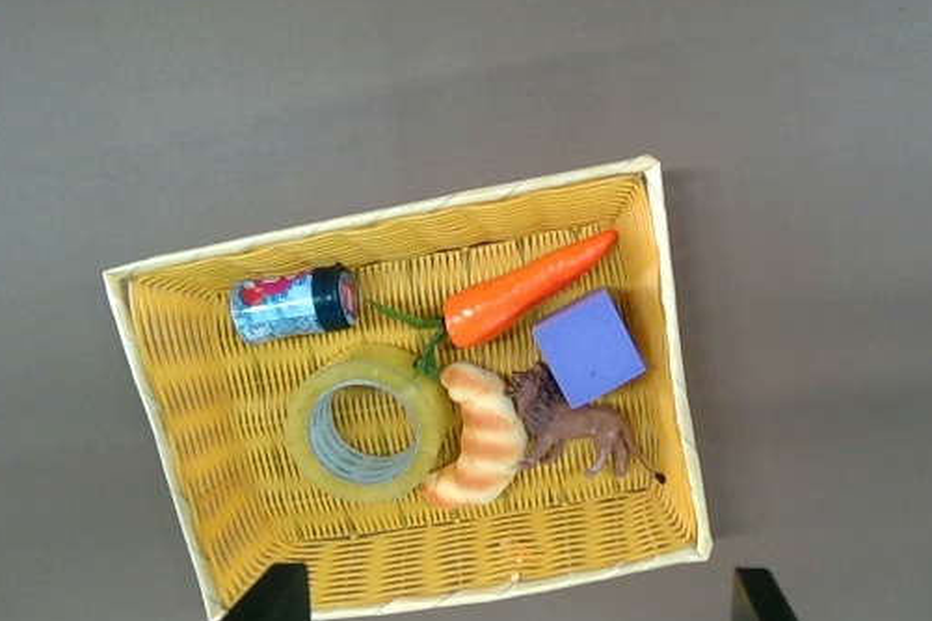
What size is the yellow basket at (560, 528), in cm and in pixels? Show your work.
Actual size: about 38.5 cm
Opposite edges: (162, 460), (680, 357)
Apparent size = sqrt((680 - 162)^2 + (460 - 357)^2) = 528 px
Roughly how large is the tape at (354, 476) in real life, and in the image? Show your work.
Actual size: about 11.9 cm
Opposite edges: (297, 467), (441, 389)
Apparent size = sqrt((441 - 297)^2 + (467 - 389)^2) = 164 px
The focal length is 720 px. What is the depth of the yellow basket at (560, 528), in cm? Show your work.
Distance = focal length * actual size / apparent size = 720 * 38.5 / 528 = 52.5 cm
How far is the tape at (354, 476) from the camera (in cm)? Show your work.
Distance = focal length * actual size / apparent size = 720 * 11.9 / 164 = 52.2 cm
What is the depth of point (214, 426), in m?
0.56
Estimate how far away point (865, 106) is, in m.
0.53
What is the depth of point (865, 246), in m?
0.55
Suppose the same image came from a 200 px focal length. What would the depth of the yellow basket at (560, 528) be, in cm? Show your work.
Distance = focal length * actual size / apparent size = 200 * 38.5 / 528 = 14.6 cm
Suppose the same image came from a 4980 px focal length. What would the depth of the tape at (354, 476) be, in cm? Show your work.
Distance = focal length * actual size / apparent size = 4980 * 11.9 / 164 = 361.4 cm
